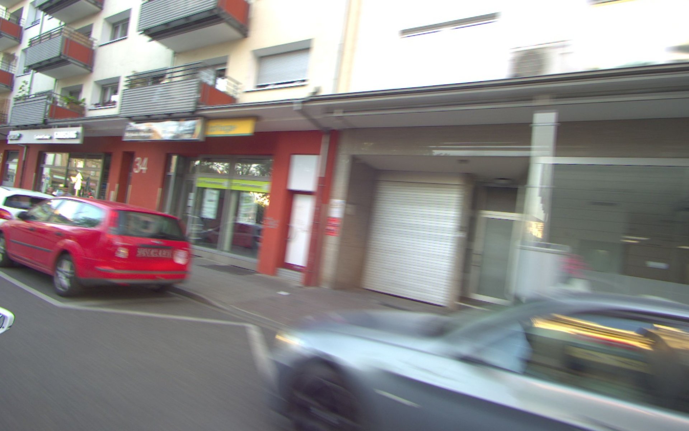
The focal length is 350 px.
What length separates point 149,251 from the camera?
550 cm

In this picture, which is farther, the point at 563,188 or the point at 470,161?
the point at 563,188

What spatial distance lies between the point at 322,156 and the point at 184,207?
21.5 ft

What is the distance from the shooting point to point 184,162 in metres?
12.6

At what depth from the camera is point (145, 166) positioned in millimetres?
13080

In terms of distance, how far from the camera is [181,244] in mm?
6101

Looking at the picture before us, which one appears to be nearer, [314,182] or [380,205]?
[314,182]

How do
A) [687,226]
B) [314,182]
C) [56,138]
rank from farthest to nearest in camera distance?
[56,138] > [687,226] > [314,182]

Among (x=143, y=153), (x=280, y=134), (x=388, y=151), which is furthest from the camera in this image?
(x=143, y=153)

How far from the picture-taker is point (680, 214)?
371 inches

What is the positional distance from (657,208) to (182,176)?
14.2 meters

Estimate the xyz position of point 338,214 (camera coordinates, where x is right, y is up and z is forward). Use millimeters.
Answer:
(-172, 256, 8696)

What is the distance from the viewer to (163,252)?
225 inches

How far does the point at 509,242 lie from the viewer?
360 inches

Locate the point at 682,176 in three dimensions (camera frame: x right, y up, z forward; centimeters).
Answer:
(574, 80, 604)

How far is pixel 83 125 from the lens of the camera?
44.0 ft

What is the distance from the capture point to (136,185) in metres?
13.2

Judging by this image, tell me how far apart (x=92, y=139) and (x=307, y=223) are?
1207 centimetres

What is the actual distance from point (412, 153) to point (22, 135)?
18573 mm

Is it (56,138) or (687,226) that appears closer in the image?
(687,226)

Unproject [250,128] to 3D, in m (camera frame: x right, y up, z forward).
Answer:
(-2.42, 2.35, 8.95)

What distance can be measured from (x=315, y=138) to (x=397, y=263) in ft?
12.6

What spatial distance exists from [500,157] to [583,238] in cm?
554
